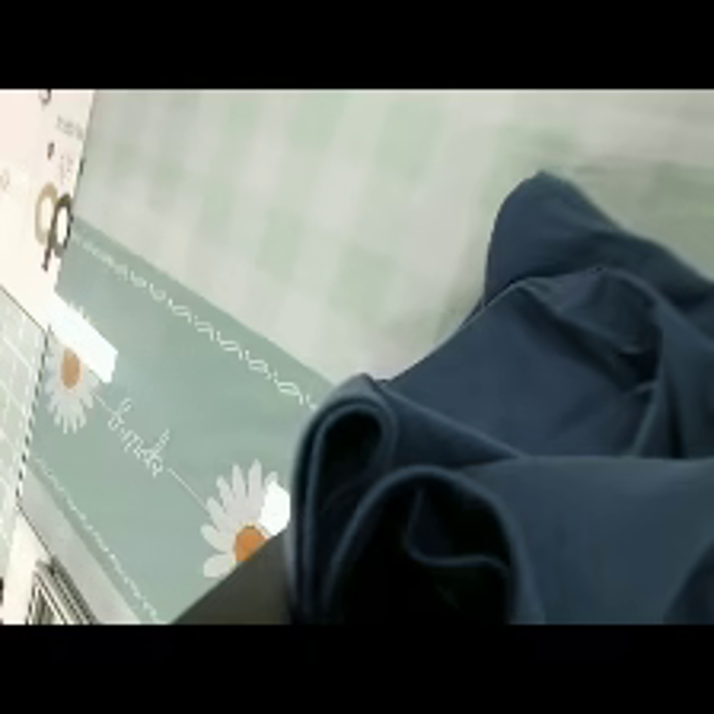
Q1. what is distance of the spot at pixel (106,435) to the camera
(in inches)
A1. About 25.2in.

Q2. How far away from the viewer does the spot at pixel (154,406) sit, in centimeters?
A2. About 57.6cm.

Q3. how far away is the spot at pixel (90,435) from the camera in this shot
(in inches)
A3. About 26.3in.

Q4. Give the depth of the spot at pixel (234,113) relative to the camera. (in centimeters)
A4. About 49.1cm.

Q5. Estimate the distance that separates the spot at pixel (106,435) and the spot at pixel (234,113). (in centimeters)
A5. About 29.8cm.

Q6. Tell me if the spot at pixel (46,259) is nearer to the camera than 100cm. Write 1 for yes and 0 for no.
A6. 1

